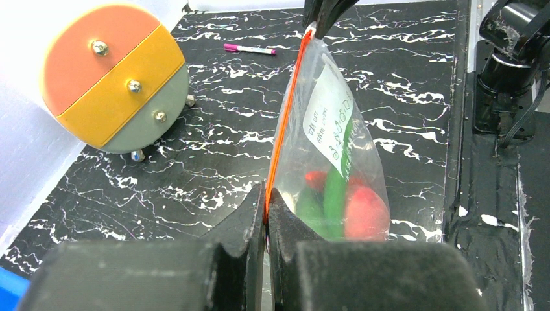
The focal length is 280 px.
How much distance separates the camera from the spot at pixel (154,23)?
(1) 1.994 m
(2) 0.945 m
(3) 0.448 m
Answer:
(3)
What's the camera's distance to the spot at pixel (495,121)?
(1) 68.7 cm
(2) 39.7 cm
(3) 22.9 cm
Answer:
(2)
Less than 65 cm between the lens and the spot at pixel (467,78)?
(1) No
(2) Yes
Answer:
(2)
